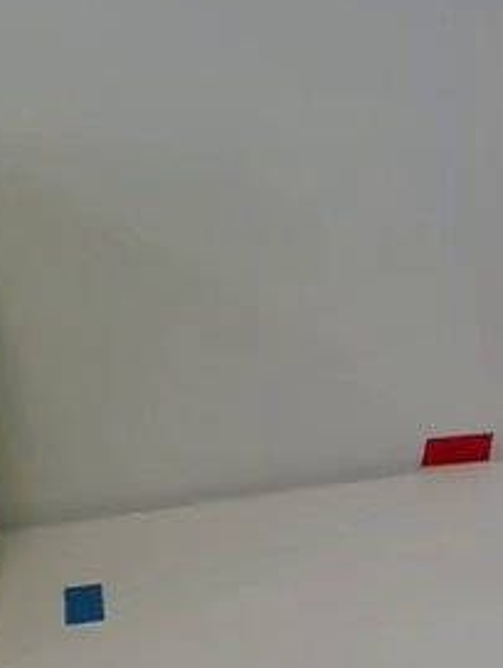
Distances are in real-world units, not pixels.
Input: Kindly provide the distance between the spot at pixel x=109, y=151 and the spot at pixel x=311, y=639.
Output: 266 mm.
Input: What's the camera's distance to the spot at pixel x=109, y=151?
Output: 512 mm.
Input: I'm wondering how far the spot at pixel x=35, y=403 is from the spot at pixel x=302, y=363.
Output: 155 mm.
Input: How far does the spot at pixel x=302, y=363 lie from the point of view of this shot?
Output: 570 mm.
